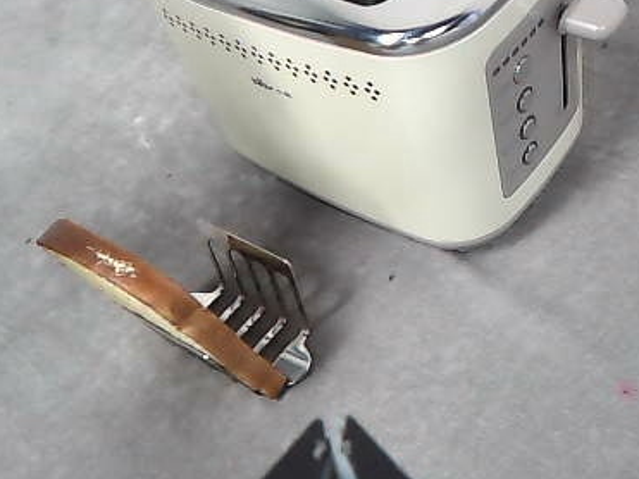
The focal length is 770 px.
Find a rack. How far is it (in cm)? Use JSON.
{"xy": [255, 311], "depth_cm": 51.4}
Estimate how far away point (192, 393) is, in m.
0.494
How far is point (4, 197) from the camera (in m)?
0.647
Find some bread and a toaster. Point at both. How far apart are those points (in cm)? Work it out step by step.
Bread: pixel (157, 304), depth ≈ 37.3 cm
Toaster: pixel (372, 104), depth ≈ 39.6 cm
Difference across the image ≈ 14.6 cm
Depth difference = 39.6 − 37.3 = 2.3 cm
Total distance = √(difference across the image² + depth difference²) = √(14.6² + 2.3²) = 14.8 cm
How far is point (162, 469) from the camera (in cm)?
46.9
